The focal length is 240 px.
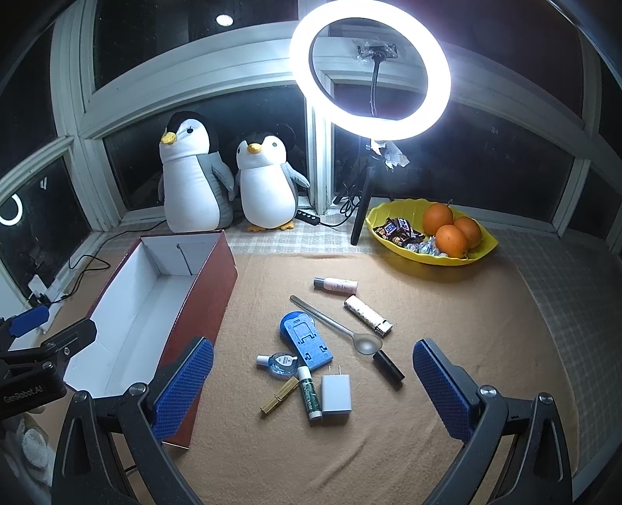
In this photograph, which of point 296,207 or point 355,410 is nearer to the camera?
point 355,410

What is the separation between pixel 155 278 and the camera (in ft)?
1.372

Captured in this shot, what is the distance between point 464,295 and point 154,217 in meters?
0.835

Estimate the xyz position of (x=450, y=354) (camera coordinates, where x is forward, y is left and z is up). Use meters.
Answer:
(0.296, -0.204, -0.126)

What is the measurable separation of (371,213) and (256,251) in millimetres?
248

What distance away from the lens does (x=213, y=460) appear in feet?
0.661

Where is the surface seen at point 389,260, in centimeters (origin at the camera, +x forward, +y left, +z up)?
(44.7, -14.9, 1.9)

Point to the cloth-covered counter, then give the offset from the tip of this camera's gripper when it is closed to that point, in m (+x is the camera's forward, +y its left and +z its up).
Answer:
(446, 310), offset (0.225, -0.225, -0.033)

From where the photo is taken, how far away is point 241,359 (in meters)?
0.309

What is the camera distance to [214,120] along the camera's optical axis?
46.0 centimetres

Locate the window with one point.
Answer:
[241, 116]

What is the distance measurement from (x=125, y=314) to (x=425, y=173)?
73.0cm

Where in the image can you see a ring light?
(369, 70)

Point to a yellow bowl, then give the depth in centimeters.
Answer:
[482,248], 42.9 centimeters

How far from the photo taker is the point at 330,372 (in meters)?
0.294

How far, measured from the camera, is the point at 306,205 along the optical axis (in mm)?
586

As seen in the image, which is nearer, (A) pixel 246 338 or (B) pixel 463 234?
(A) pixel 246 338

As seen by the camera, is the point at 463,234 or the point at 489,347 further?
the point at 463,234

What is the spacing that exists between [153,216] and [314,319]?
24.01 inches

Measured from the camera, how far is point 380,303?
37.5cm

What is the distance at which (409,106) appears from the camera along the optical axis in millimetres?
377
